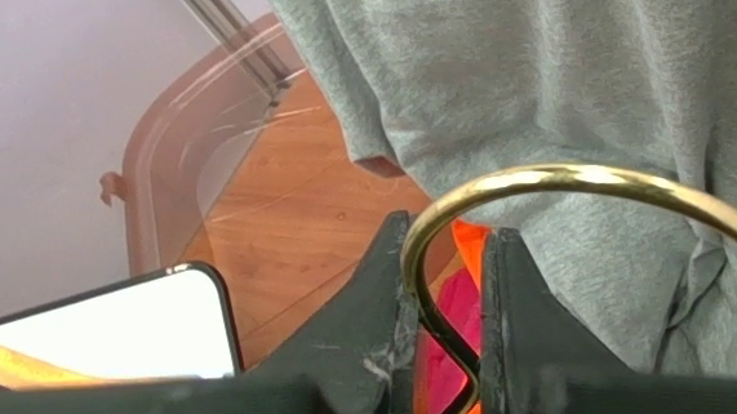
From the viewpoint of this photo, point (340, 199) is 0.833 m away.
From the viewpoint of this photo, point (116, 130) is 0.916 m away.
From the viewpoint of this photo, point (611, 103) is 0.383 m away.
From the viewpoint of this photo, point (125, 174) is 0.857 m away.
